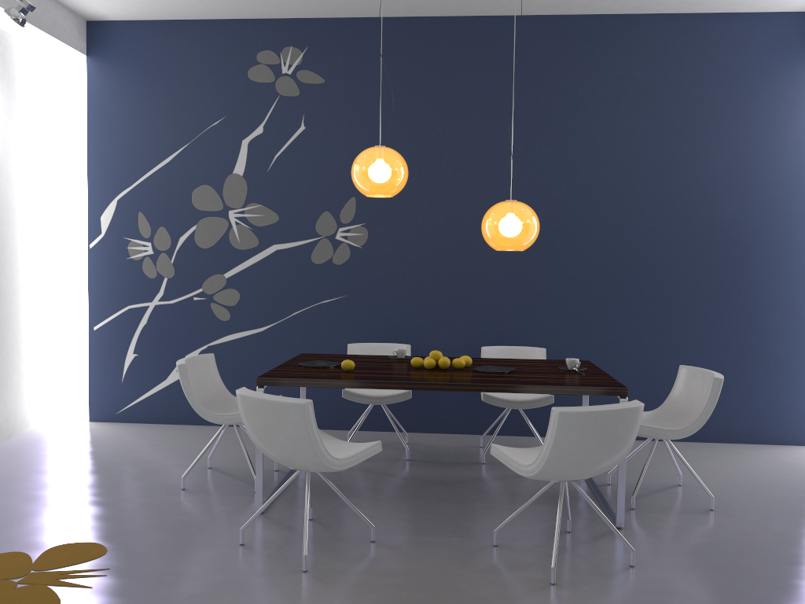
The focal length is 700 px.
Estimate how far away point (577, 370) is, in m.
4.377
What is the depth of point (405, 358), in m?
4.797
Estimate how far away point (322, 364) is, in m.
4.407
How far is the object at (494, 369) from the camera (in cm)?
430.0
